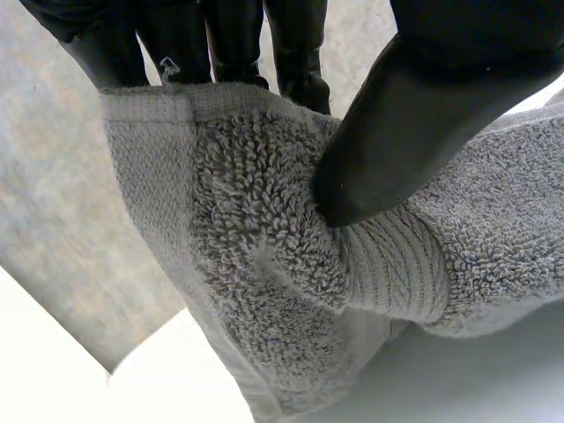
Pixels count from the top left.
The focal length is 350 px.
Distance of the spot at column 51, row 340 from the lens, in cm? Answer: 57.6 centimetres
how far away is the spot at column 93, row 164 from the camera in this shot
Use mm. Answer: 635 millimetres
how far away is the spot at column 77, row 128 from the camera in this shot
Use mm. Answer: 620 millimetres
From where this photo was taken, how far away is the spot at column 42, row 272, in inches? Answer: 24.6 inches
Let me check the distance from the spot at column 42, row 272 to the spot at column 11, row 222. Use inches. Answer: 4.1 inches
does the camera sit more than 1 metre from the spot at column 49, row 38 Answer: no
